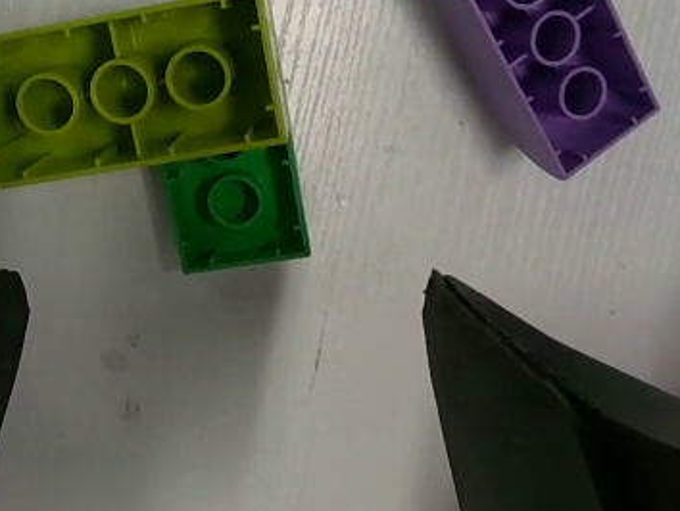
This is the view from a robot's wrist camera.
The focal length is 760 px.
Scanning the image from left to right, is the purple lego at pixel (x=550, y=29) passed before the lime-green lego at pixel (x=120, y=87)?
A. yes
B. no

B

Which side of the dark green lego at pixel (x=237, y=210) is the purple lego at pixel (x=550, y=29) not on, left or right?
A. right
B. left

B

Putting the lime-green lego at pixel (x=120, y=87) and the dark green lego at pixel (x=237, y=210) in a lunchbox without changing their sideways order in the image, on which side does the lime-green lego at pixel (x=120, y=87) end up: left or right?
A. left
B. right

A

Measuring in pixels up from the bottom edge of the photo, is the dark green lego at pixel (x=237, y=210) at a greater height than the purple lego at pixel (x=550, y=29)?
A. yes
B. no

B

